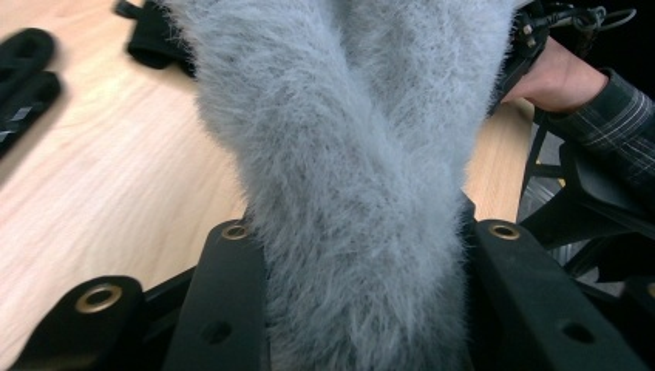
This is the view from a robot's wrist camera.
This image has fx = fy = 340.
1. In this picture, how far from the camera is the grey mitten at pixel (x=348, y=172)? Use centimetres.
6.9
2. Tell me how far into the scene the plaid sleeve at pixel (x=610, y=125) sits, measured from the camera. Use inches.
14.0
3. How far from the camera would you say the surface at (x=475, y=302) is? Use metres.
0.071
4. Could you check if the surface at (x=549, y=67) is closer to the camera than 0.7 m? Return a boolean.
true
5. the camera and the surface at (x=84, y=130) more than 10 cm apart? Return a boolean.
true
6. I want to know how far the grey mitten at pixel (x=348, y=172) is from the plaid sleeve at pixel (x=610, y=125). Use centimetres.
41.9
